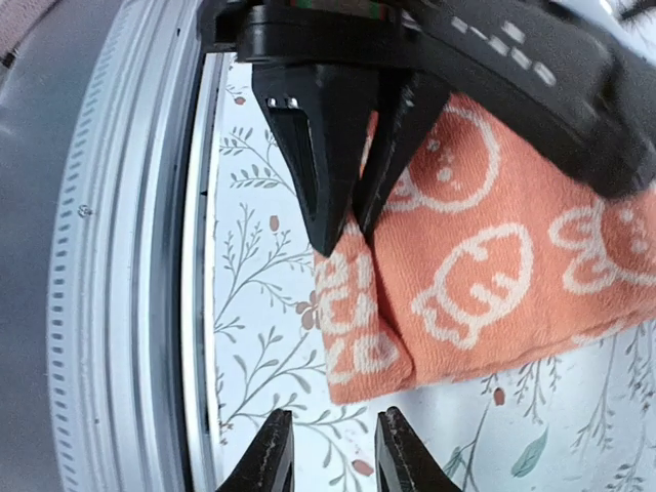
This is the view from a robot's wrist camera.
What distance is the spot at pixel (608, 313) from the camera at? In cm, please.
approximately 11.1 centimeters
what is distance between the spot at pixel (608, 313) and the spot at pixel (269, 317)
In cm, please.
approximately 15.6 centimeters
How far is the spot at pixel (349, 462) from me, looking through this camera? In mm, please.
approximately 142 millimeters
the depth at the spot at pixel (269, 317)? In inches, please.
approximately 6.6 inches
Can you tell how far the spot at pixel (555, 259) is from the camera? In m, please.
approximately 0.122 meters
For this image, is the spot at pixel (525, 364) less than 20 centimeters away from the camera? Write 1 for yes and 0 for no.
1
